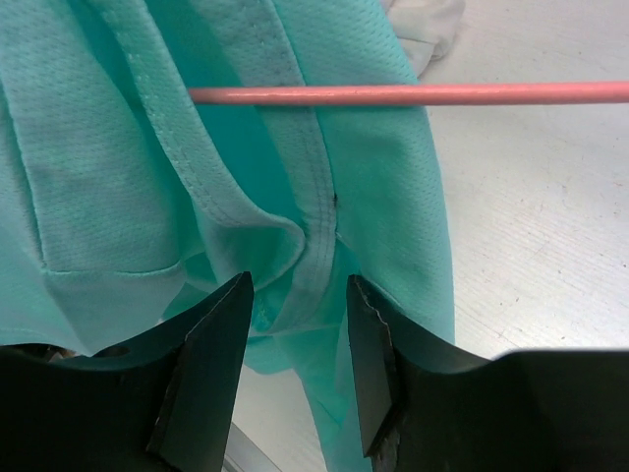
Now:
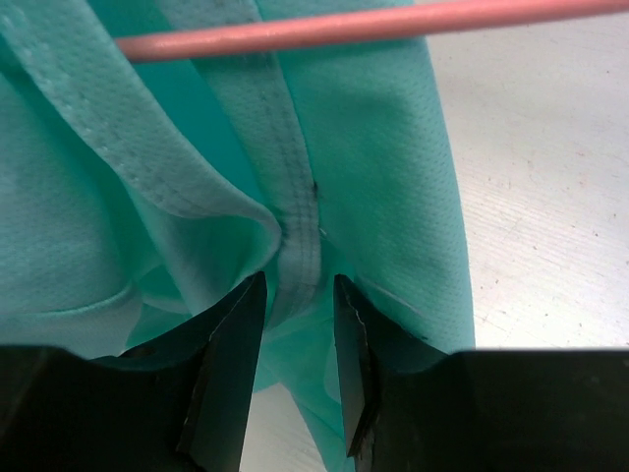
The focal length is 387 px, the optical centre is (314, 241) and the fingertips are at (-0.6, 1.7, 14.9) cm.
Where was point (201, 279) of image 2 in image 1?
[233, 269]
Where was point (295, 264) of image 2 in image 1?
[311, 263]
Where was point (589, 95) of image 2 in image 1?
out of view
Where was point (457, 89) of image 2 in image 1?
[500, 111]
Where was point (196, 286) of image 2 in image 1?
[228, 274]
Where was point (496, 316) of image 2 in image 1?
[513, 332]
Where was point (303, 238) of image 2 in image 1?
[321, 240]
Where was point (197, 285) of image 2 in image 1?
[229, 273]
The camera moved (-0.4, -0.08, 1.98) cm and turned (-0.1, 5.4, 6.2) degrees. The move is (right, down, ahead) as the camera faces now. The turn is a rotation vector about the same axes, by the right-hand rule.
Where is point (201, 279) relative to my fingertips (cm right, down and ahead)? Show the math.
Match in image 1: (233, 269)
Lens distortion: small
Without the rotation = (233, 269) rotated by (0.1, -5.4, -6.2) degrees = (198, 280)
Shift in x = 198 - 201 = -3 px, too small to triangulate
Depth by eye ≈ 15.7 cm
Right of the camera = (x - centre x) × depth / focal length = (201 - 314) × 15.7 / 387 = -4.6 cm
Down from the camera = (y - centre y) × depth / focal length = (279 - 241) × 15.7 / 387 = 1.5 cm
From the fingertips = (right, down, depth) - fingertips = (-4.6, 1.5, 15.7) - (-0.6, 1.7, 14.9) = (-4.0, -0.2, 0.8) cm
Between the fingers? maybe
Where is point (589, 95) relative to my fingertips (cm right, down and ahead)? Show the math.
Match in image 1: out of view, so can't triangulate
Depth by eye ≈ 27.3 cm
Right of the camera ≈ 19.7 cm
Down from the camera ≈ -10.5 cm
From the fingertips = (right, down, depth) - fingertips = (19.7, -10.5, 27.3) - (-0.6, 1.7, 14.9) = (20.3, -12.2, 12.4) cm
Between the fingers? no
